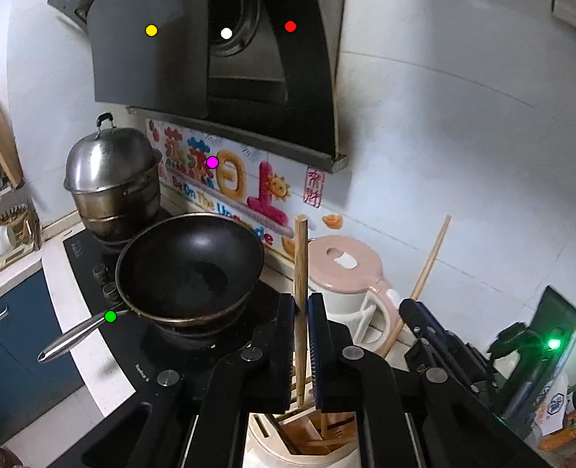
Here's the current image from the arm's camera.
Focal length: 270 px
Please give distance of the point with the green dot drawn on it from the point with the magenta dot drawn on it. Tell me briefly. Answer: Estimated: 0.487m.
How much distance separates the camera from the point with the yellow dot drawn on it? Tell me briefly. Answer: Maybe 0.273m.
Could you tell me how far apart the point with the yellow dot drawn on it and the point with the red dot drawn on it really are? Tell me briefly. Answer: Close to 0.213m.
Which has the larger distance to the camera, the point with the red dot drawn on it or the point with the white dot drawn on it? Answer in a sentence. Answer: It's the point with the white dot drawn on it.
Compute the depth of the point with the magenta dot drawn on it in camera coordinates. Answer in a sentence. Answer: I'd estimate 0.715m.
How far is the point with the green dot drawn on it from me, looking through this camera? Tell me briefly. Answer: Estimated at 0.380m.
